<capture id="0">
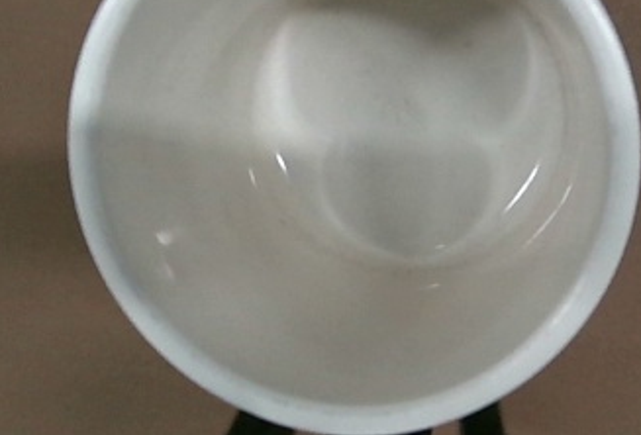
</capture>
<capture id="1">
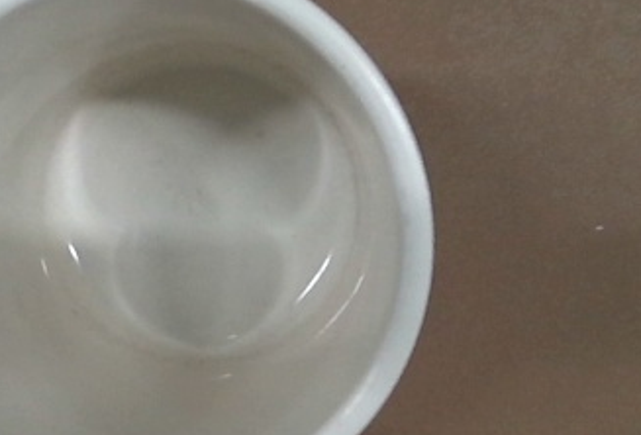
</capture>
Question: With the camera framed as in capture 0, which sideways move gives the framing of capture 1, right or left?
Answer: right

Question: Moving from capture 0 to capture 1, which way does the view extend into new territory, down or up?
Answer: up

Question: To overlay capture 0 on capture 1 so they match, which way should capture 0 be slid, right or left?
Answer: left

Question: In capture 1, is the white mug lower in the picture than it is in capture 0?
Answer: yes

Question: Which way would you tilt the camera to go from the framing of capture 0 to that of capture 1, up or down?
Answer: up

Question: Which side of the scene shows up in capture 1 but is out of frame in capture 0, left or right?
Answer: right

